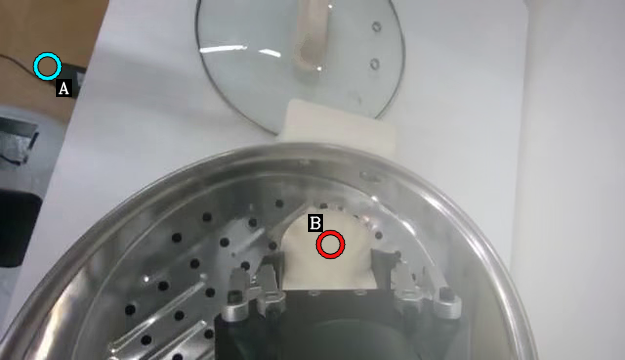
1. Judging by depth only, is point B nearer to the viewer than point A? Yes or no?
Yes
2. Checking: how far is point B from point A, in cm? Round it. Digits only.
120
